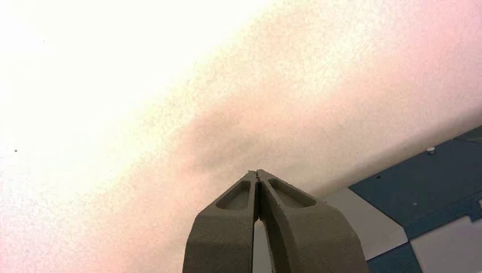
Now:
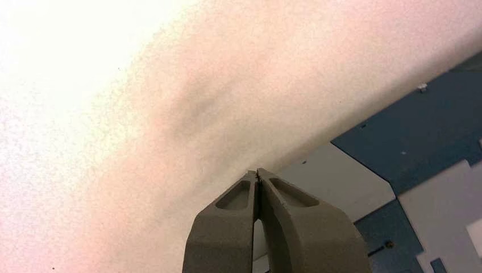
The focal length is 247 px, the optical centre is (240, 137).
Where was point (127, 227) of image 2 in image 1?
[152, 245]
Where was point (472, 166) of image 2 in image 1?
[473, 222]
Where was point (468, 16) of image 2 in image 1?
[467, 94]
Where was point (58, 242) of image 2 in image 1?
[86, 252]
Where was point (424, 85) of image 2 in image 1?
[432, 148]
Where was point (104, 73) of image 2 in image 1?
[160, 106]
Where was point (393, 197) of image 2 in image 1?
[405, 241]
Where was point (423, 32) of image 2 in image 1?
[431, 102]
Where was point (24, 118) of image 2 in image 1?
[84, 136]
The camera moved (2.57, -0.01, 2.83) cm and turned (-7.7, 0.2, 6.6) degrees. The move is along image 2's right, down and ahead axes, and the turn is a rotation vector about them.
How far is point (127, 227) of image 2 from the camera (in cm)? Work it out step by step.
In image 1: (152, 245)
Lens distortion: small
Without the rotation = (152, 245) rotated by (7.7, -0.2, -6.6) degrees = (166, 216)
Shift in x = 166 - 127 = 39 px
Pixels from centre = 166 - 240 = -74 px
Depth = (focal length × move right - pixels from centre × move ahead) / shift = (247 × 2.57 - (-74) × 2.83) / 39 = (634.79 - (-209.42)) / 39 = 844.21 / 39 = 21.6 cm
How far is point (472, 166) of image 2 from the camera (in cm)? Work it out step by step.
In image 1: (473, 222)
Lens distortion: small
Without the rotation = (473, 222) rotated by (7.7, -0.2, -6.6) degrees = (471, 160)
Shift in y = 160 - 166 = -6 px, too small to triangulate
Depth ≈ 11.9 cm
